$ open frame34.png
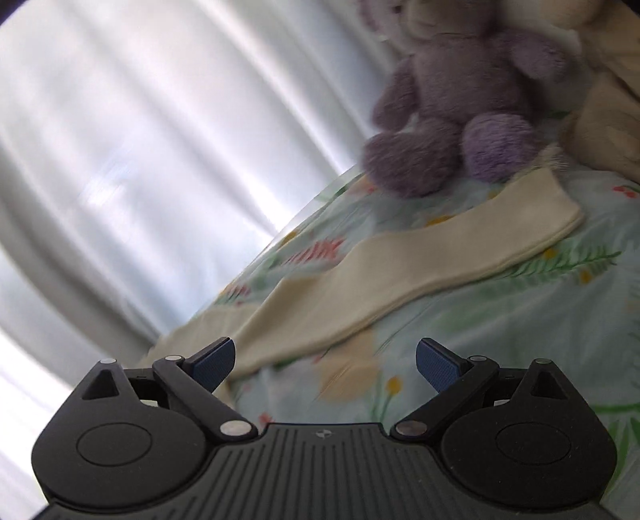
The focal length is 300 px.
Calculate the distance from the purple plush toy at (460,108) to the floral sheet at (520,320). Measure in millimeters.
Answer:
Around 288 millimeters.
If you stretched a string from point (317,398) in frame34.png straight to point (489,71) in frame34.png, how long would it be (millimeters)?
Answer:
416 millimeters
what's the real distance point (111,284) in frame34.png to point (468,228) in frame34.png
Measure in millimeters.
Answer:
They're about 630 millimeters apart.
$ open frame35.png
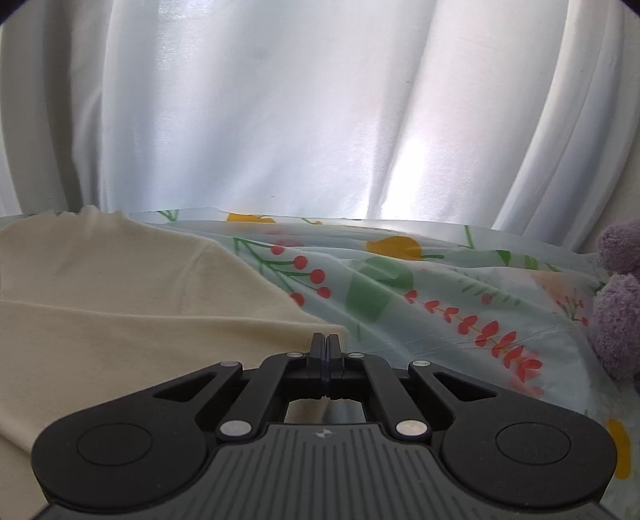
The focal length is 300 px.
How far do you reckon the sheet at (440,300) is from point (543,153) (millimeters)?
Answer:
Looks like 272 millimeters.
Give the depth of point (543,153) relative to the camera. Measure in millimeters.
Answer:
About 291 millimeters.
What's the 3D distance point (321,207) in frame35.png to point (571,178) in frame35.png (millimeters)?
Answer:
Somewhere around 392 millimeters.
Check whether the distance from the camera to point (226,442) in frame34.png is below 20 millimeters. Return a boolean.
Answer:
false
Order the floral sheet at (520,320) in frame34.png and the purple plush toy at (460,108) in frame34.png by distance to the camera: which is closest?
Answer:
Pretty sure it's the floral sheet.
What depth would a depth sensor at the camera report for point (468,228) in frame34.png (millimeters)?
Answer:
Maybe 244 millimeters.
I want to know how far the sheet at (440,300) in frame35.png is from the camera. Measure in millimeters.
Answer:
About 228 millimeters.
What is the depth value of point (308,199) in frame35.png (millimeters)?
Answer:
The depth is 343 millimeters.
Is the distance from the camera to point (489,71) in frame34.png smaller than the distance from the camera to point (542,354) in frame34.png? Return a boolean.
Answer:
false
